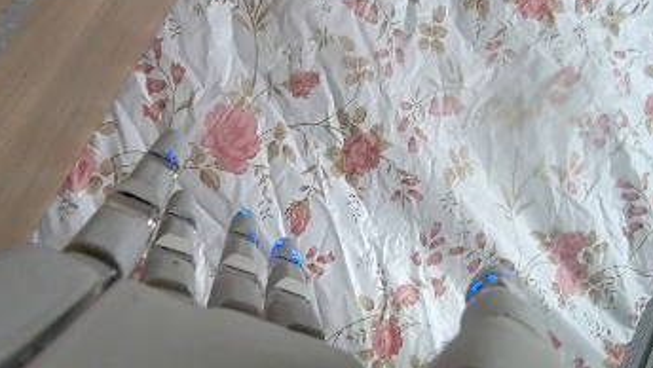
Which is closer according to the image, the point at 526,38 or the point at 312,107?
the point at 312,107

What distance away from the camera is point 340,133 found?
583 mm

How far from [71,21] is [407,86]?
0.420 meters

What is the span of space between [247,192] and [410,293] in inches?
10.24

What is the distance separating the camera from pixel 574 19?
655 millimetres

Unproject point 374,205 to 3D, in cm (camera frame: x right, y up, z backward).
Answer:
(6.4, -2.9, -59.5)

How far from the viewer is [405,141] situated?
59.5 cm

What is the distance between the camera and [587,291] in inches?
26.84

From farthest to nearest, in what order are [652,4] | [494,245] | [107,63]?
1. [652,4]
2. [494,245]
3. [107,63]

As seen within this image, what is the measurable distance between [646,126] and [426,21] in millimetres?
378

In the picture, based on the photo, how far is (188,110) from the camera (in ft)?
1.714

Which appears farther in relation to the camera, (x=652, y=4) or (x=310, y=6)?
(x=652, y=4)

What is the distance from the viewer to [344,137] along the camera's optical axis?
584 millimetres

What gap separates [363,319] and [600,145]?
427mm

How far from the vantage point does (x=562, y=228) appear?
2.184 feet

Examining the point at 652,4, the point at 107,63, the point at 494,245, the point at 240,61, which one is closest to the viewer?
the point at 107,63

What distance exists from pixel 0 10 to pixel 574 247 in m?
0.730

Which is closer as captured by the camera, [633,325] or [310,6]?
[310,6]

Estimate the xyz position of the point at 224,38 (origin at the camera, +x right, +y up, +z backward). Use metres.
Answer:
(-0.133, 0.171, -0.548)

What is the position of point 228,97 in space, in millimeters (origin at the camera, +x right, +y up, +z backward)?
(-127, 101, -541)

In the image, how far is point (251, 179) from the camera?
541mm

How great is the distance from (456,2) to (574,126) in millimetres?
240

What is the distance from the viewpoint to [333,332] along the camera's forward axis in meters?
0.552
